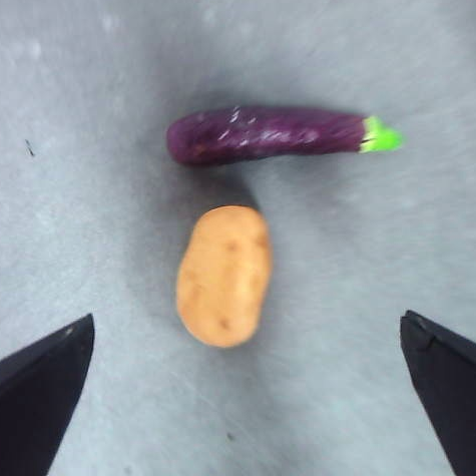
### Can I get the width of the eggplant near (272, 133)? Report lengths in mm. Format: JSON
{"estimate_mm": 34}

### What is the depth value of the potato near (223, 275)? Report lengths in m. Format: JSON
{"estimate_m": 0.281}

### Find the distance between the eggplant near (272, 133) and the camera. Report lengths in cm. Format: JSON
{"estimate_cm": 31.7}

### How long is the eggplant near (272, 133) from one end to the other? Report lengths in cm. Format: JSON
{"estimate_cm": 15.6}

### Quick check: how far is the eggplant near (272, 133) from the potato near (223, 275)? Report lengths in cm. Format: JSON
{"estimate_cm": 10.7}

